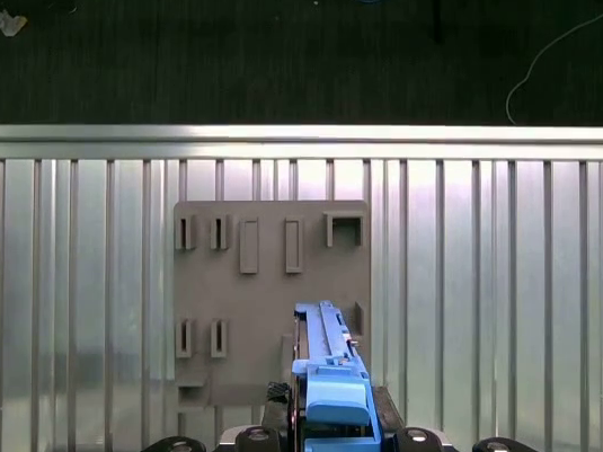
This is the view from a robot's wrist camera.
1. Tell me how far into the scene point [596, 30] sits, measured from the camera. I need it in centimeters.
Around 132.0 cm
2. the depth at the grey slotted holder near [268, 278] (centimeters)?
Around 47.1 cm
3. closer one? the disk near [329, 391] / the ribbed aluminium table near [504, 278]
The disk
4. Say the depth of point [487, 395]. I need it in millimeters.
Around 489 mm
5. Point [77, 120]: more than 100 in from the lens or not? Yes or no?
No
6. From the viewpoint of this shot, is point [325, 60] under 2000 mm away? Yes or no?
Yes
